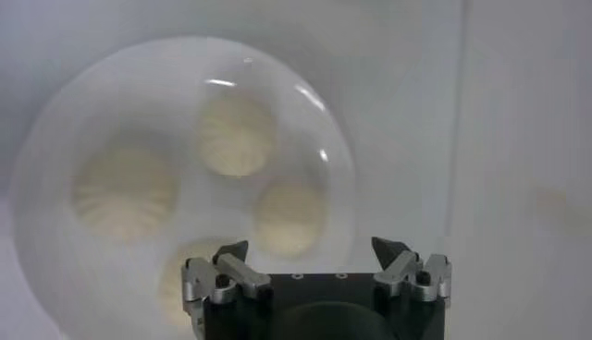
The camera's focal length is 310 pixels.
[request] Camera-to-plate located at (55, 139) range? Round it.
[reply] Around 25 centimetres.
[request] Depth reading at the baozi located at (236, 134)? Round it.
[reply] Around 32 centimetres.
[request] i need the depth for the point at (99, 226)
Round it.
[reply] Around 27 centimetres.
